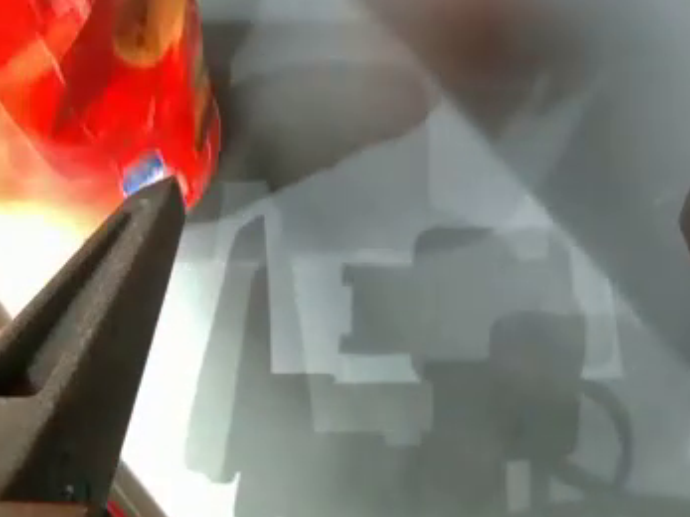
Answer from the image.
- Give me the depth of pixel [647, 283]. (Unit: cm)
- The camera sees pixel [647, 283] at a depth of 21.3 centimetres.
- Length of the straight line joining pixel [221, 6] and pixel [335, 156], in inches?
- In the real scene, pixel [221, 6] and pixel [335, 156] are separated by 2.5 inches, point to point.
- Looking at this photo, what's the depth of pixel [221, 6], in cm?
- Measured from the camera, pixel [221, 6] is 21.3 centimetres away.
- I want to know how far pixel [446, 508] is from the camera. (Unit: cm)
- From the viewpoint of this photo, pixel [446, 508] is 18.2 centimetres away.
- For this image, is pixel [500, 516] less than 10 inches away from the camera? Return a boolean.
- true
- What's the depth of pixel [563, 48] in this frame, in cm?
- Pixel [563, 48] has a depth from the camera of 23.1 centimetres.
